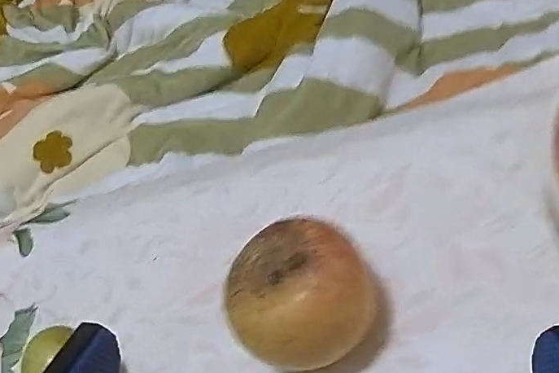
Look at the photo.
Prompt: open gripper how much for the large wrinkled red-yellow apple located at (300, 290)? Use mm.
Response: About 67 millimeters, judging by the image.

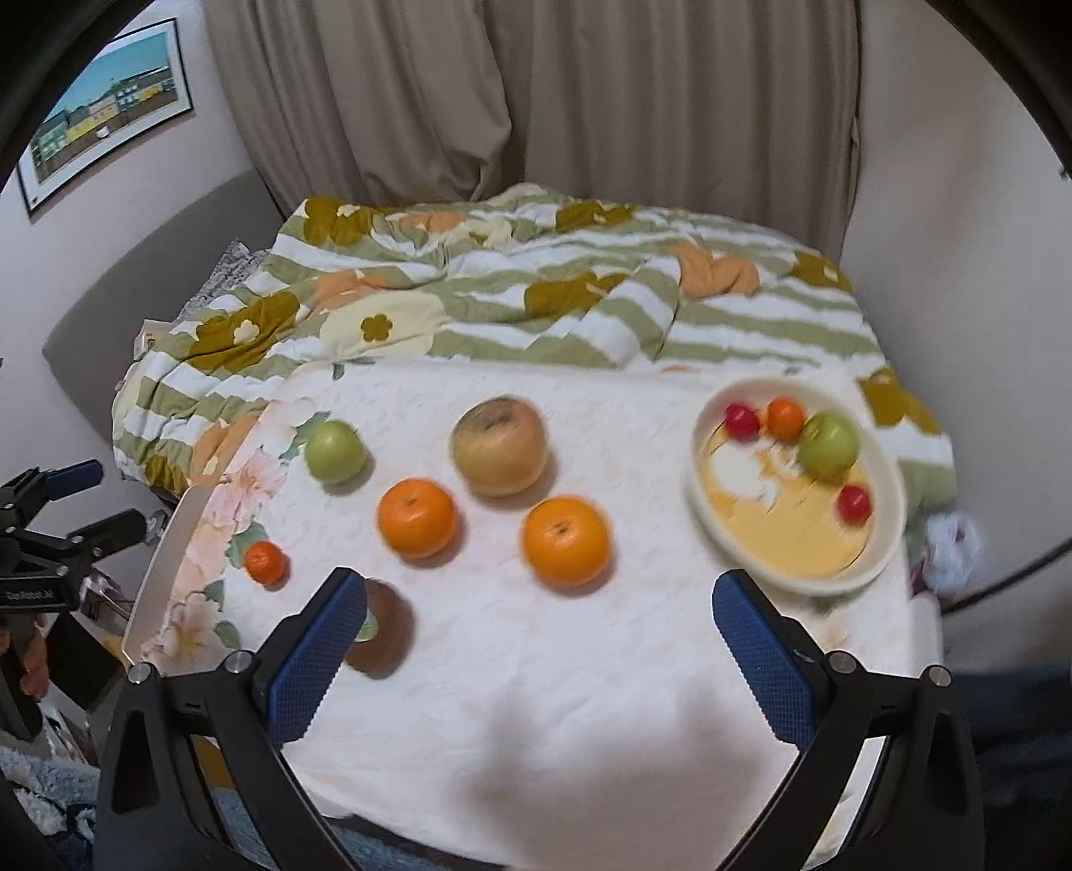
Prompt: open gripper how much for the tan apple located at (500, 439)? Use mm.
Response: About 65 millimeters, judging by the image.

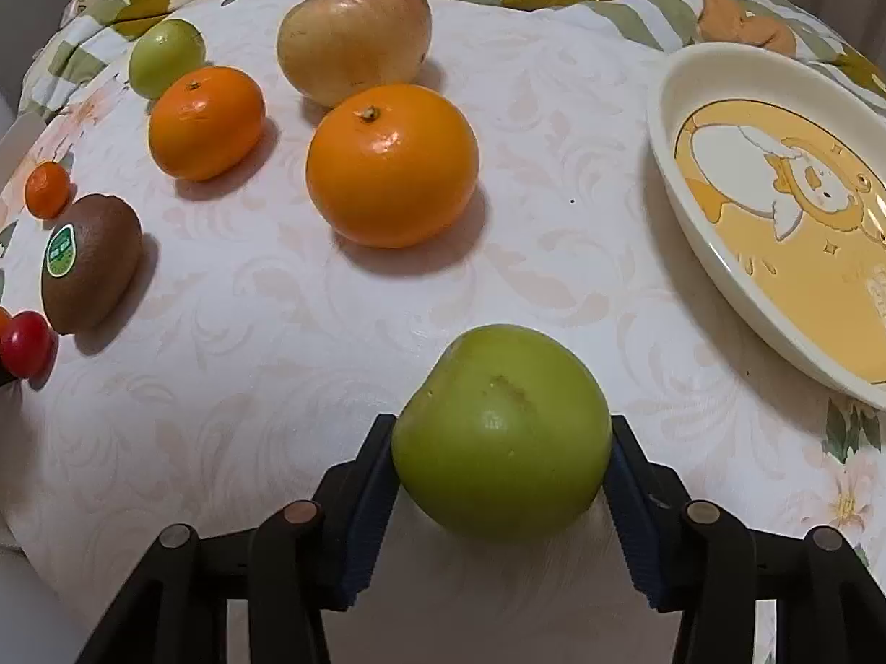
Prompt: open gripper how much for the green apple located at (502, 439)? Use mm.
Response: About 45 millimeters, judging by the image.

